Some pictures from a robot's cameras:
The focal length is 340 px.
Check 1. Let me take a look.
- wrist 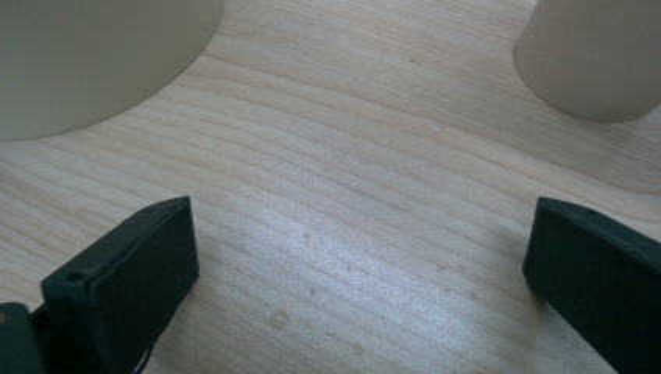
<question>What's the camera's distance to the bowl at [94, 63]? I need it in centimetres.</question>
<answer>10.5cm</answer>
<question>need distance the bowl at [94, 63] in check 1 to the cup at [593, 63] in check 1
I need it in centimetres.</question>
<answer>15.4cm</answer>
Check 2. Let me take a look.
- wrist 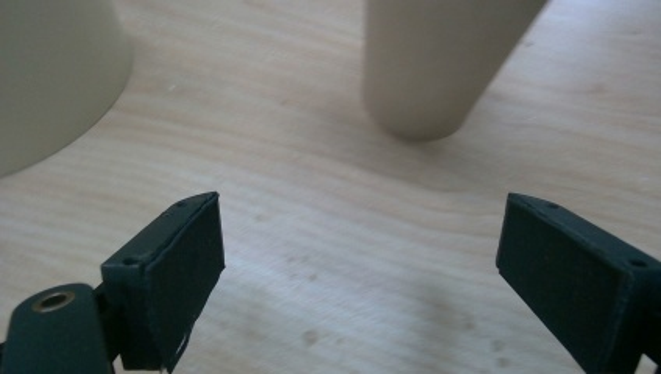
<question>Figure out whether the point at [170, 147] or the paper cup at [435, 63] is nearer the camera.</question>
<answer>The paper cup at [435, 63]</answer>
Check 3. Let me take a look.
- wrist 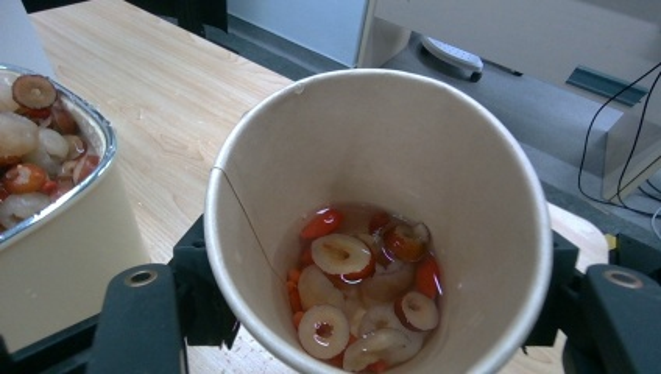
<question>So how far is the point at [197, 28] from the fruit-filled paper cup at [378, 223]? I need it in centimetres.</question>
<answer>169.0cm</answer>
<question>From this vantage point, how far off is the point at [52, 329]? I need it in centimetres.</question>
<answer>16.9cm</answer>
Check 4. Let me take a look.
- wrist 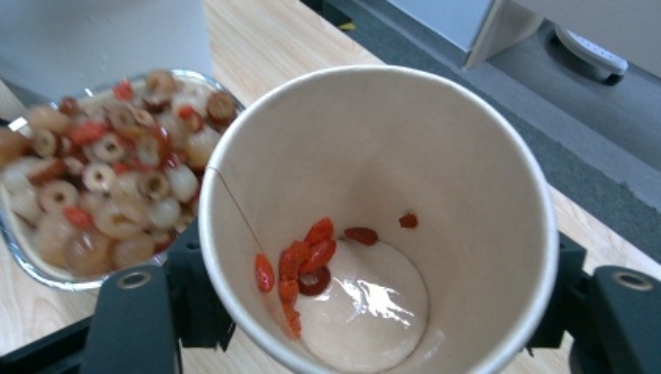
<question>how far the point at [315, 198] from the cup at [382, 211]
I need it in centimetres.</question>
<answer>3.3cm</answer>
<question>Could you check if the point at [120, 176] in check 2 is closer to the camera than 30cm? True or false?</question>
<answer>True</answer>
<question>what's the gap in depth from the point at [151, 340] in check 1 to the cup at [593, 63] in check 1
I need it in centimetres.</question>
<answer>3.6cm</answer>
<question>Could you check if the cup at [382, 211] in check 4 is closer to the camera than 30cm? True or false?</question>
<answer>True</answer>
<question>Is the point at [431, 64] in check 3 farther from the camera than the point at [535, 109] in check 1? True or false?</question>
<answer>True</answer>
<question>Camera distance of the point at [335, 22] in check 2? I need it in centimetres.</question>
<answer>20.4cm</answer>
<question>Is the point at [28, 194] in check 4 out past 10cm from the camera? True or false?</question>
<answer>True</answer>
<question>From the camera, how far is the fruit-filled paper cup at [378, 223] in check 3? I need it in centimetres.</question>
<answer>13.6cm</answer>
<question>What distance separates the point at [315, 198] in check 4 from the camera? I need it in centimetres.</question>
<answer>13.7cm</answer>
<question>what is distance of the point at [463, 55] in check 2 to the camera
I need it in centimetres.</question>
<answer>11.4cm</answer>
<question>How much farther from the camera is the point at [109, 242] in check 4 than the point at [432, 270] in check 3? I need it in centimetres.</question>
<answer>4.7cm</answer>
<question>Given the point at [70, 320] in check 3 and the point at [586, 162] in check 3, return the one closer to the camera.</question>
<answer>The point at [70, 320] in check 3</answer>
